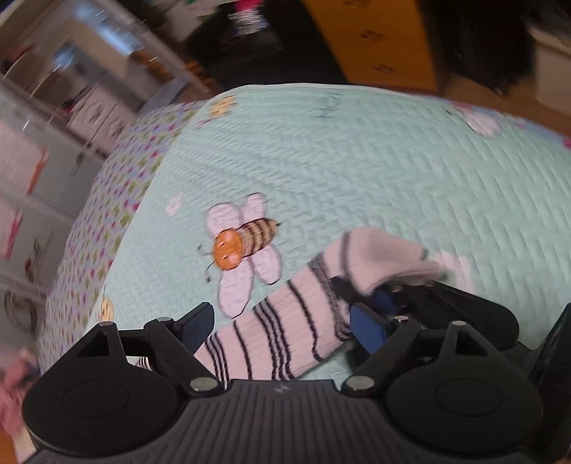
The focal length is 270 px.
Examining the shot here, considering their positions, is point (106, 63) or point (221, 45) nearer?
point (221, 45)

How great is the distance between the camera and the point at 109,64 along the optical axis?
103.04 inches

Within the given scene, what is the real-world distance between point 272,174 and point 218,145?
0.180 meters

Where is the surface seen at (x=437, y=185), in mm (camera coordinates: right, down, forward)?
(165, -60, 241)

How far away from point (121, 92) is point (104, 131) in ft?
6.726

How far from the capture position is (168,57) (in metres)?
1.625

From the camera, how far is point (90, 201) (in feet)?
3.175

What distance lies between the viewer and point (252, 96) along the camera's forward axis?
48.5cm

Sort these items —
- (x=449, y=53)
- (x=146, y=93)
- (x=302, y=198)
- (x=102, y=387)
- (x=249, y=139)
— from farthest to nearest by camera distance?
(x=146, y=93), (x=449, y=53), (x=249, y=139), (x=302, y=198), (x=102, y=387)

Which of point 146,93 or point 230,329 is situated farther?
point 146,93

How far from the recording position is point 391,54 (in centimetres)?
73.5

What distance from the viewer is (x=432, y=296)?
0.574ft

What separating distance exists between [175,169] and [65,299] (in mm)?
746

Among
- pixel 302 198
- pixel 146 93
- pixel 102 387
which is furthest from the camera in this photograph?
pixel 146 93

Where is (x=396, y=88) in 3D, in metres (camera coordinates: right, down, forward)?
(0.476, -0.633, 0.889)

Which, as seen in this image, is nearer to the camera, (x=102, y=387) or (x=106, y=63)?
(x=102, y=387)

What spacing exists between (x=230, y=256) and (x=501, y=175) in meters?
0.352

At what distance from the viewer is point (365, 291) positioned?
193 millimetres

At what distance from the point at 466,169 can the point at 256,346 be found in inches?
12.06

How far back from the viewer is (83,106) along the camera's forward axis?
1.360 meters

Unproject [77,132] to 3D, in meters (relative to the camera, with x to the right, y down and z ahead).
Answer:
(-1.508, -0.815, 1.419)

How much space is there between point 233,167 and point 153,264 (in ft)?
0.769

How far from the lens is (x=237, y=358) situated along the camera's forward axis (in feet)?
0.965
